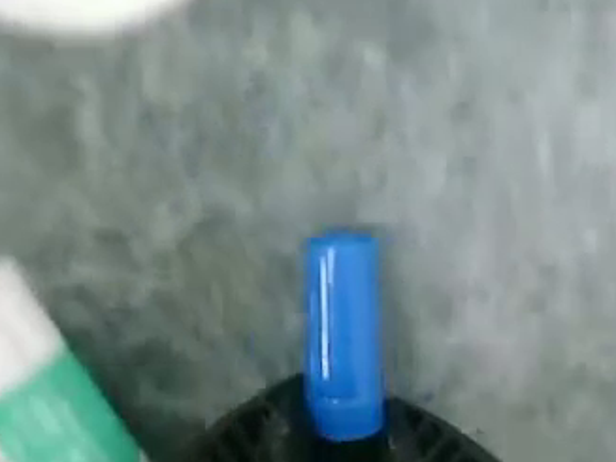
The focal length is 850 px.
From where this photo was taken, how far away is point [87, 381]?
12.2 centimeters
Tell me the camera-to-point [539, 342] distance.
12.9 centimeters
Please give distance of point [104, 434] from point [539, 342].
6.6 centimeters
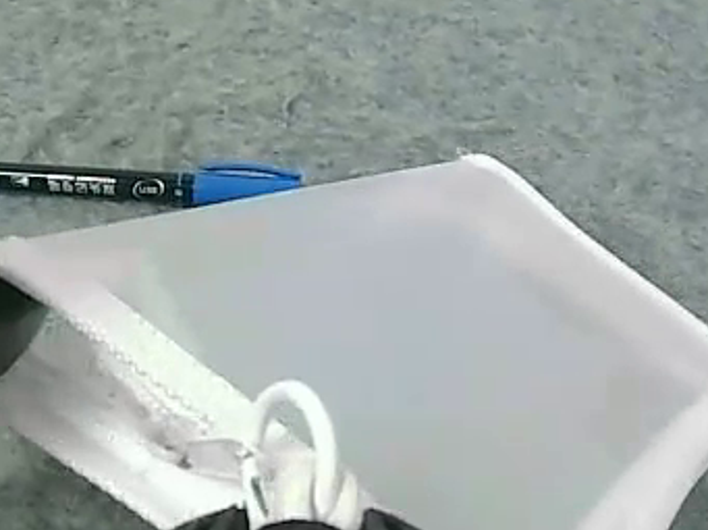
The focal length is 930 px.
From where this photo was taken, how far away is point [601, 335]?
35.5 centimeters
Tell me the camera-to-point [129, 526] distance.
28.0 centimeters
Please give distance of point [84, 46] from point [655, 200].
26.2 centimeters
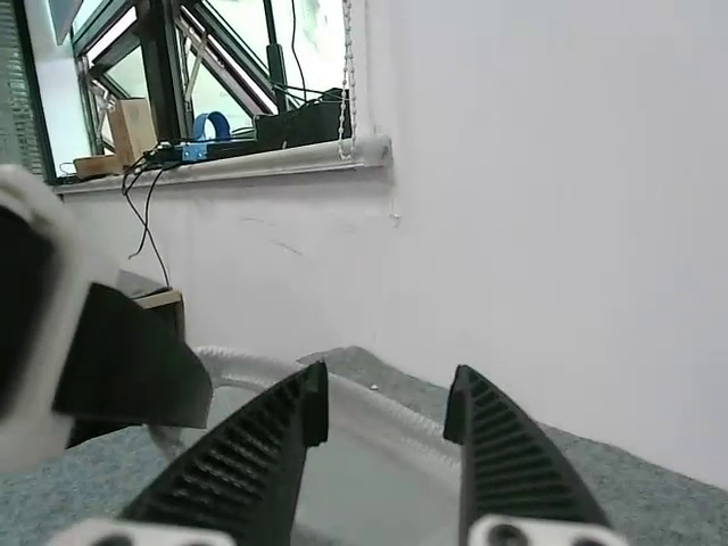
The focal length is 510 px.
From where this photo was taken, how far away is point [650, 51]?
36.3 centimeters
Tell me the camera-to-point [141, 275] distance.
129.5 centimeters
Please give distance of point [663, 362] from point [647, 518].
11.5 centimeters
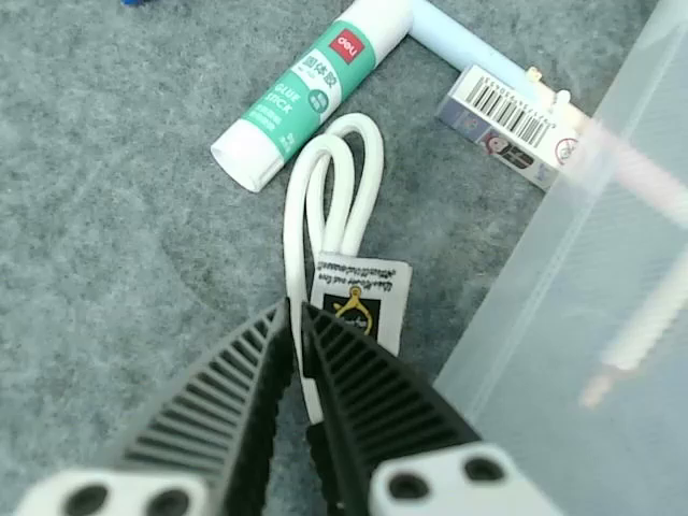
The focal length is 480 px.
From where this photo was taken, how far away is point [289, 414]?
14.2 centimeters
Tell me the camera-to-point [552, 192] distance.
15.8 centimeters
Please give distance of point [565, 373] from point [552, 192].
5.7 centimeters
